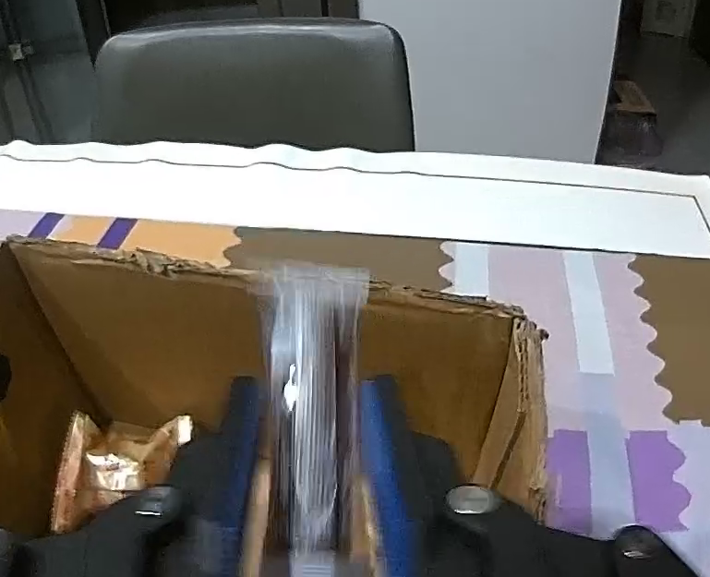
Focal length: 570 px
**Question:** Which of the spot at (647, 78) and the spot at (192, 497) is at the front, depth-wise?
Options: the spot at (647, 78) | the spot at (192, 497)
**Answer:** the spot at (192, 497)

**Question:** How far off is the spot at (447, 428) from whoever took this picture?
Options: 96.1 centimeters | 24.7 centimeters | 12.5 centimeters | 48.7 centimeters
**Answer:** 24.7 centimeters

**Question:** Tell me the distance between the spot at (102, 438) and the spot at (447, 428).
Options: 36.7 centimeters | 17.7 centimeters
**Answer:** 17.7 centimeters

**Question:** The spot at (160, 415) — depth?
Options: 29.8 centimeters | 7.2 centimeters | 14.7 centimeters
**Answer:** 29.8 centimeters

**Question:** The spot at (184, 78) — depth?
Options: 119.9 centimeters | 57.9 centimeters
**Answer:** 57.9 centimeters

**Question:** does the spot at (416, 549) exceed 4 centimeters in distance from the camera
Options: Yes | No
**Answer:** Yes

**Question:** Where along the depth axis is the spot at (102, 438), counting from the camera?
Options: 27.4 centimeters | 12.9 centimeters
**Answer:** 27.4 centimeters

